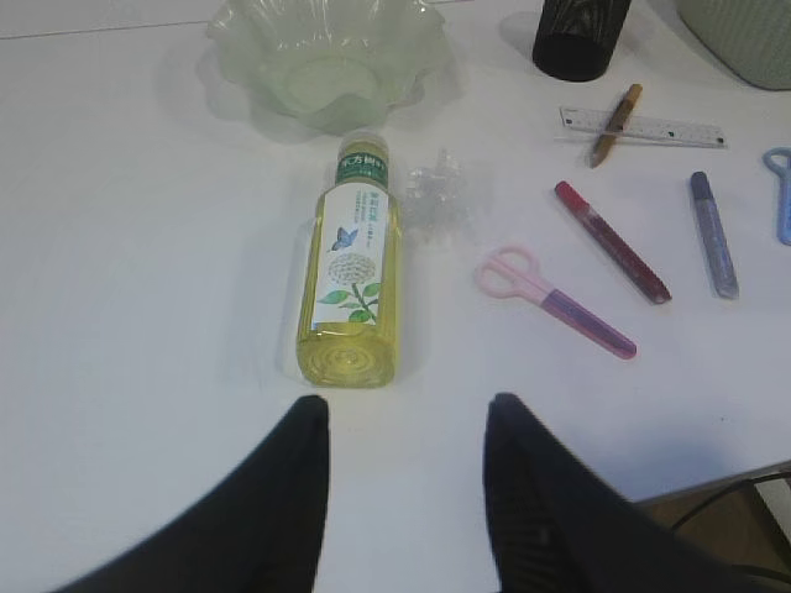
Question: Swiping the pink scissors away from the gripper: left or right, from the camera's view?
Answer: right

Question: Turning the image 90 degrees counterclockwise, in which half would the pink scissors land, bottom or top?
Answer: top

